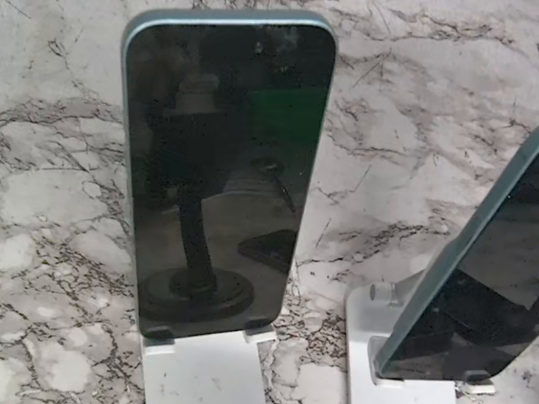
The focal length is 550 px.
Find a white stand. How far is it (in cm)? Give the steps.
Pixel: (200, 372)
Opposite edges: (146, 391), (263, 379)
Size in the image = sqrt((263 - 146)**2 + (391 - 379)**2) = 118 px
Actual size ~ 6.5 cm
Distance from the camera = focal length * actual size / size in the image = 550 * 6.5 / 118 = 30.3 cm
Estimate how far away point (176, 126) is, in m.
0.186
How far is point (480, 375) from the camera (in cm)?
28.9
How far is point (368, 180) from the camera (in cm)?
36.2
